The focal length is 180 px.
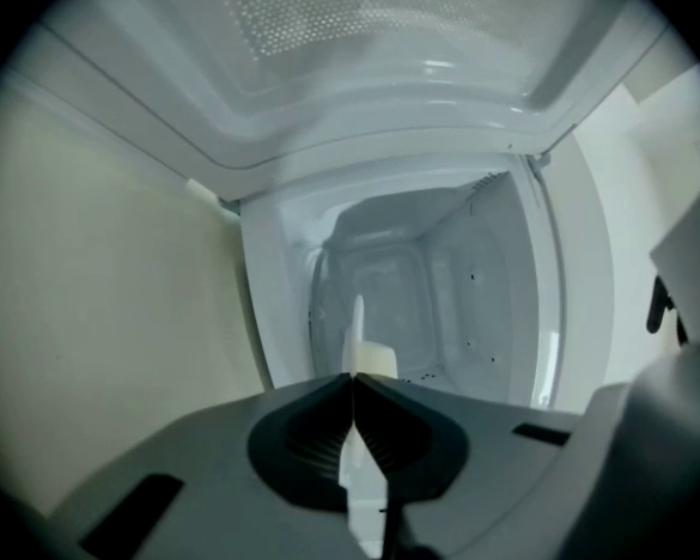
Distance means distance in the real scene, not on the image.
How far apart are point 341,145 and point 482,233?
0.155 metres

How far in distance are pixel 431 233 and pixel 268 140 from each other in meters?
0.278

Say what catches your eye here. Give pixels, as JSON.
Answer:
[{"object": "plate", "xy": [355, 328]}, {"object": "food", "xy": [378, 361]}]

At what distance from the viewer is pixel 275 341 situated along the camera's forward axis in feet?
0.377

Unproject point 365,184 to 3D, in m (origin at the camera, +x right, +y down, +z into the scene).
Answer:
(0.010, -0.062, 0.109)

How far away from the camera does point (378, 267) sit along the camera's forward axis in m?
0.345

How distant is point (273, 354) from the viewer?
116mm

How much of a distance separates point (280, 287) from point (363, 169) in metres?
0.090

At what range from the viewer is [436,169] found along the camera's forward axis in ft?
0.333

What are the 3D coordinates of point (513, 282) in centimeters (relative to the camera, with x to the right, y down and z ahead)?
(13.8, 0.2, 12.0)

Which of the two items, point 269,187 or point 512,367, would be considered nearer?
point 269,187

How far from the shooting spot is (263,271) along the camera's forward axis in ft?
0.369

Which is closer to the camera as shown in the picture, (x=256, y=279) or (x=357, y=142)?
(x=357, y=142)

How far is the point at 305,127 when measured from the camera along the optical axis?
67 millimetres

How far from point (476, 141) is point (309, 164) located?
10.0 centimetres

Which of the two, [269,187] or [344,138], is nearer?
[344,138]

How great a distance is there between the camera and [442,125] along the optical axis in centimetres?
6.9

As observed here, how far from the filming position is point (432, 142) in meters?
0.082
